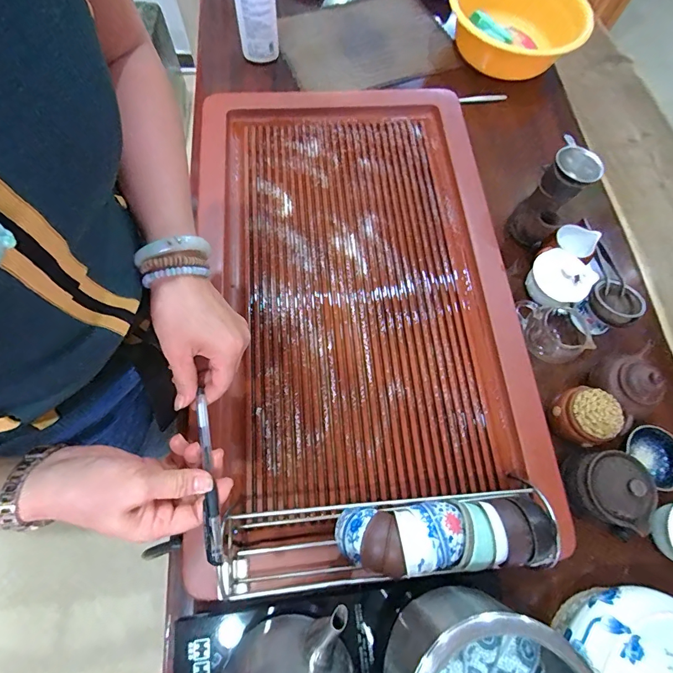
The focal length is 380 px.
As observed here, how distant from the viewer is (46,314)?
0.224 m

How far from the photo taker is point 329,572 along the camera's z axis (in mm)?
425

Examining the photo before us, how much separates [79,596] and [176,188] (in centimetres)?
126.3

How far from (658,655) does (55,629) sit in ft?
4.438

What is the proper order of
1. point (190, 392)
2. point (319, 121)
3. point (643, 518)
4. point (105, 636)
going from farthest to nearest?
point (105, 636) > point (319, 121) > point (643, 518) > point (190, 392)

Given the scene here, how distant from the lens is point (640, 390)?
507 millimetres

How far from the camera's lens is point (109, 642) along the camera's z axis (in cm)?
101.6

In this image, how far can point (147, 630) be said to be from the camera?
3.327ft

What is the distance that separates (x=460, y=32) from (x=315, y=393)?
2.663 feet

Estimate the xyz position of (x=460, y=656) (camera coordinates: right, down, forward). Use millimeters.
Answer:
(109, 282, 332)

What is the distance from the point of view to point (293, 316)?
552 mm

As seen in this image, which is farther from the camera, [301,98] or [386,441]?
[301,98]

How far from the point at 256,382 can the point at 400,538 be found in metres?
0.263

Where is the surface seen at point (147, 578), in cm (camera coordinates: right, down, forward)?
(-51.8, 66.4, 103.5)

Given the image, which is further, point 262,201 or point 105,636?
point 105,636

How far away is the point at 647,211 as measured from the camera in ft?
3.807

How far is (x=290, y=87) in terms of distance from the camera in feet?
2.504

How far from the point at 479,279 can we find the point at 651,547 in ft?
1.398

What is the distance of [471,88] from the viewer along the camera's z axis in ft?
2.695

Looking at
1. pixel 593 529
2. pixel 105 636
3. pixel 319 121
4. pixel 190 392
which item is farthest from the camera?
pixel 105 636

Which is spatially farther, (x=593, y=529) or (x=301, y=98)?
(x=301, y=98)

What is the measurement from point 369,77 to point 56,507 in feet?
2.951

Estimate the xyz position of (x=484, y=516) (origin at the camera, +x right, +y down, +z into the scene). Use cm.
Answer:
(15.8, 19.1, 40.2)
